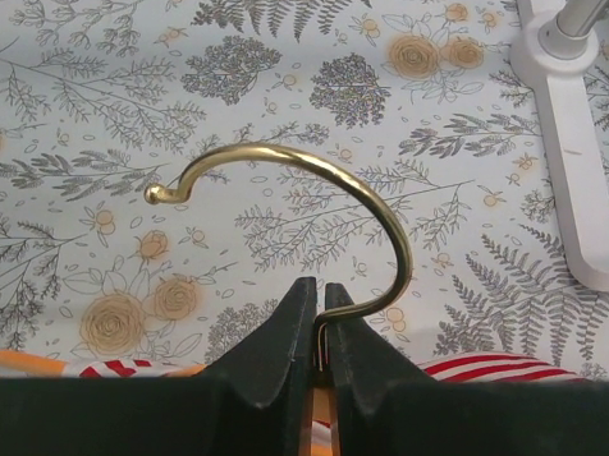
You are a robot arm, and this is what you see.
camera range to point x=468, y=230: 13 inches
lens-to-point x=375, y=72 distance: 15 inches
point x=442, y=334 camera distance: 13 inches
